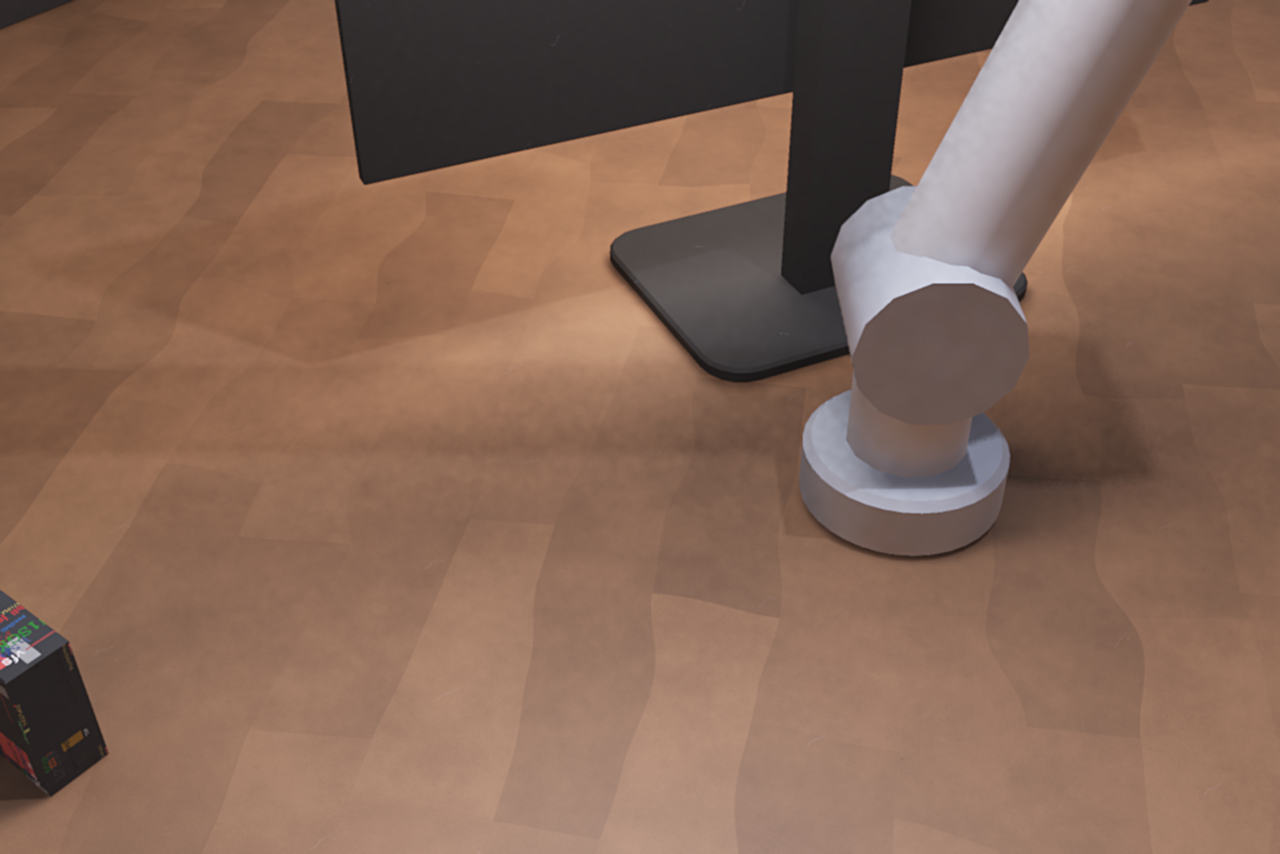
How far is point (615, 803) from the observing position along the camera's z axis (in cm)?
58.2

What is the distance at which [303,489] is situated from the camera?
73.6cm

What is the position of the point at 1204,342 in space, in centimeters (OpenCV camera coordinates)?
(32.7, -4.9, 83.5)

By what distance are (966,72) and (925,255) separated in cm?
56.1

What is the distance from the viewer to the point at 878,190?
0.838 metres

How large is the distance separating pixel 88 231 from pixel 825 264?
47.9 centimetres

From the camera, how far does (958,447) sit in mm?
687

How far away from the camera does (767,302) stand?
0.852m

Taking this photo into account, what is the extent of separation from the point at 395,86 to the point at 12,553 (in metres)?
0.293

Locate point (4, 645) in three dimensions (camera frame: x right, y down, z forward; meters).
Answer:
(-0.246, 0.085, 0.557)

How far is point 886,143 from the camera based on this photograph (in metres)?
0.820

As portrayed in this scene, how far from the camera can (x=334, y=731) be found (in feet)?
2.006

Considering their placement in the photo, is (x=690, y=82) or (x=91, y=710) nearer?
(x=91, y=710)

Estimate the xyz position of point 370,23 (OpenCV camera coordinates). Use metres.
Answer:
(-0.126, -0.189, 0.676)

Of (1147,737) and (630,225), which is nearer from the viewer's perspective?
(1147,737)

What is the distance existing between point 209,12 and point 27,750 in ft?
2.705

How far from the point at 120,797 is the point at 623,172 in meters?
0.565

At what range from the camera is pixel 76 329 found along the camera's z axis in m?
0.851

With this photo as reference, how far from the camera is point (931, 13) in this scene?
81.5 centimetres

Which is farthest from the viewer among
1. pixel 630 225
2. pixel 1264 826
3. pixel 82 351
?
pixel 630 225

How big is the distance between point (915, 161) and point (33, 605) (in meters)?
0.644

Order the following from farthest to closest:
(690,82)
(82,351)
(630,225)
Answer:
(630,225) → (82,351) → (690,82)
